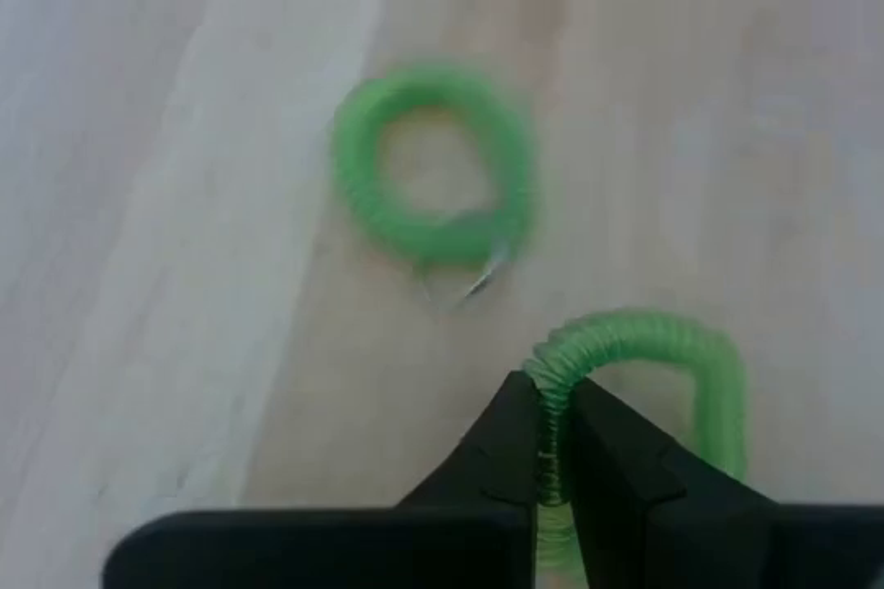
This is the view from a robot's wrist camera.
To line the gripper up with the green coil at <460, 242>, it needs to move 1.8 centimetres to the left.
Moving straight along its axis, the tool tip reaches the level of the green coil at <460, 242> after 2.0 centimetres.
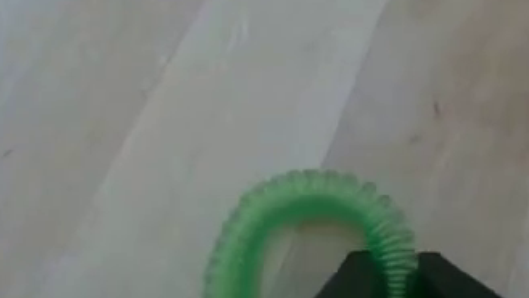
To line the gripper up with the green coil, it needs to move 1.6 centimetres to the left.
